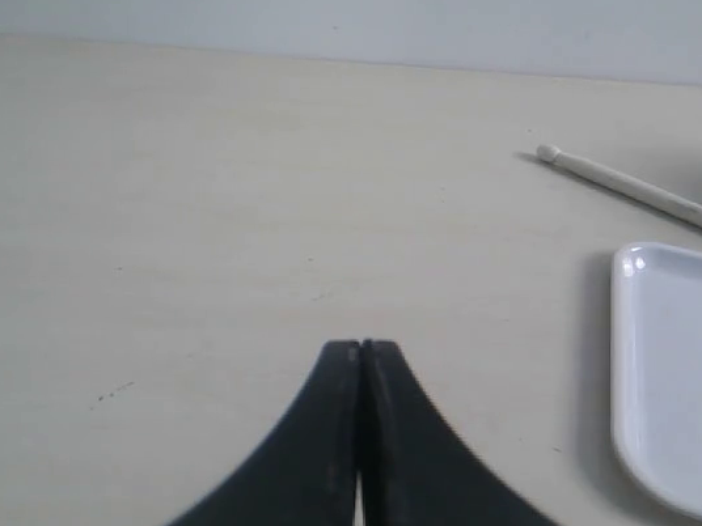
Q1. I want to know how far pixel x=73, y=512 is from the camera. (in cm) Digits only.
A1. 27.0

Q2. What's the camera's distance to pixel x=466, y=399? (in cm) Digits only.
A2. 32.3

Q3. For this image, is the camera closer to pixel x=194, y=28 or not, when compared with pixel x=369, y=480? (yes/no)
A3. no

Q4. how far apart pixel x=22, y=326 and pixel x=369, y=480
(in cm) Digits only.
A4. 30.3

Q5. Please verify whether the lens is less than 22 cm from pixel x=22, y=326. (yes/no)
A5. no

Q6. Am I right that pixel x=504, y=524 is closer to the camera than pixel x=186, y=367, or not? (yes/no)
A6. yes

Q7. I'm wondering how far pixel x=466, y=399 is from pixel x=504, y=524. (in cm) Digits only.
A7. 26.4

